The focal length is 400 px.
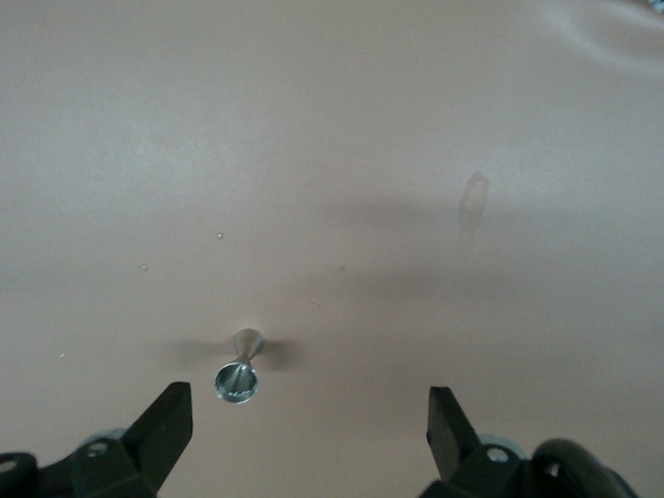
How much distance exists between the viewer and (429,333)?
1.915 feet

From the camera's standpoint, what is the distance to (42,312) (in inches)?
20.52

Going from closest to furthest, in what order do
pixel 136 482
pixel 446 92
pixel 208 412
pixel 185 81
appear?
pixel 136 482 → pixel 185 81 → pixel 446 92 → pixel 208 412

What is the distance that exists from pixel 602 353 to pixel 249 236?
56.7 cm

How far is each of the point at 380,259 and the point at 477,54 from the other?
0.299 m

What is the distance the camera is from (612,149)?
22.32 inches

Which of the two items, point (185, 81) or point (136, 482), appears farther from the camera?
point (185, 81)

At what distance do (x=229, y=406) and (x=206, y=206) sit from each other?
283 mm

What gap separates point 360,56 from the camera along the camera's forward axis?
50.9 centimetres

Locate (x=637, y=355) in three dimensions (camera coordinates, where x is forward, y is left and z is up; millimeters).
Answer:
(630, -478, -161)

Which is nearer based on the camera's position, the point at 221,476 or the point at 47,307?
the point at 47,307

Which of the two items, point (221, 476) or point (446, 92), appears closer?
point (446, 92)

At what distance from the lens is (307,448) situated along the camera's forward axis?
0.595m

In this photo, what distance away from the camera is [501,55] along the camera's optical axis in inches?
20.76

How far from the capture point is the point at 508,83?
0.535 m

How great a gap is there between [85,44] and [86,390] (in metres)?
0.444

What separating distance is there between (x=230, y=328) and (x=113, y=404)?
195 millimetres

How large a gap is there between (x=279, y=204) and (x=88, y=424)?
40.5 centimetres

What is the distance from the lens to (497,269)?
57.9 cm

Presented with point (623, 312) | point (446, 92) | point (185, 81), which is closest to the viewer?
point (185, 81)

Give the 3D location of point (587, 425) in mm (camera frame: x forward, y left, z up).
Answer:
(642, -407, -278)

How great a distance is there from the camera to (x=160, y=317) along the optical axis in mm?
538

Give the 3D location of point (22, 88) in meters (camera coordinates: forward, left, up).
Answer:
(0.474, 0.372, 0.196)
